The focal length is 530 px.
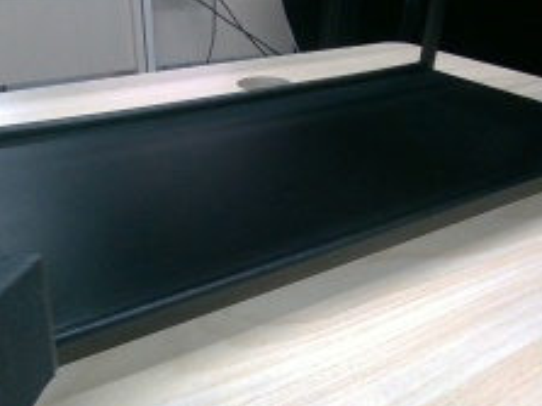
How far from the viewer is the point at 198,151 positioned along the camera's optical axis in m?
0.271

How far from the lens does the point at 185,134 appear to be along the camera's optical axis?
29.3 cm

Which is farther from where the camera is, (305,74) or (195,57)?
(195,57)

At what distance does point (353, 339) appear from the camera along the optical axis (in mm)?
168

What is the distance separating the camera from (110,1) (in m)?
1.534

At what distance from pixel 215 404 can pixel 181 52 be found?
5.549 feet

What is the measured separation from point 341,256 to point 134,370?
0.093m

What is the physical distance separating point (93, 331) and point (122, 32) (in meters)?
1.583

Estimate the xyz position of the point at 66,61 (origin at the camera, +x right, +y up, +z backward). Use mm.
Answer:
(-592, 407, -1534)

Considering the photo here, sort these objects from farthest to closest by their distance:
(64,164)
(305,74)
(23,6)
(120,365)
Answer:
(23,6), (305,74), (64,164), (120,365)

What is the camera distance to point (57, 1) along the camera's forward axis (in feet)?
4.796

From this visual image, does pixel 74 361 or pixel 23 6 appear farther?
pixel 23 6

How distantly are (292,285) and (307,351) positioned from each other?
0.108 feet

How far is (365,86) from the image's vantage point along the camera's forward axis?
1.290ft

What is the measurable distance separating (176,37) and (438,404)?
1.690m

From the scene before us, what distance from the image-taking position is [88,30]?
5.026ft

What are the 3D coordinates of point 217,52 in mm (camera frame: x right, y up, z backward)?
(-181, 505, -1798)

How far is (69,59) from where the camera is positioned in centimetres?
153.3

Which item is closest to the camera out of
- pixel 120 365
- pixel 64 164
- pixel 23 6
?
pixel 120 365

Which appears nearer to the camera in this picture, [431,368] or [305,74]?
[431,368]

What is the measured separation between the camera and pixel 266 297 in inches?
7.26

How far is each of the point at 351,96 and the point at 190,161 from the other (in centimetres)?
15.7

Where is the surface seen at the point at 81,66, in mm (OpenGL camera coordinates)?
(-558, 399, -1559)
